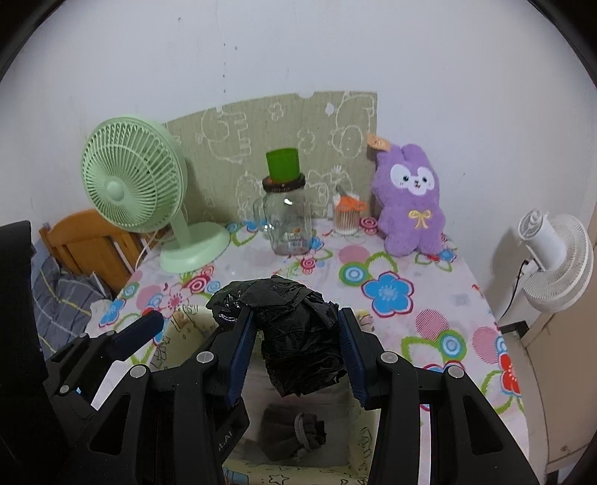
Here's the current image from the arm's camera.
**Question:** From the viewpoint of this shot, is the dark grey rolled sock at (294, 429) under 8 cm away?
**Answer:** no

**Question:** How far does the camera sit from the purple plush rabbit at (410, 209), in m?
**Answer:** 0.357 m

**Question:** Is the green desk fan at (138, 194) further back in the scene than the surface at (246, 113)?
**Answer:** no

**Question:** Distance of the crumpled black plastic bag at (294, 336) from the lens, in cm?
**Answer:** 10.5 cm

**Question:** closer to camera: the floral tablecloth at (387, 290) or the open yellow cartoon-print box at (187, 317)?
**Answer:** the open yellow cartoon-print box

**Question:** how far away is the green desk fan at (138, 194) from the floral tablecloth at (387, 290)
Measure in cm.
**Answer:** 40.6 cm

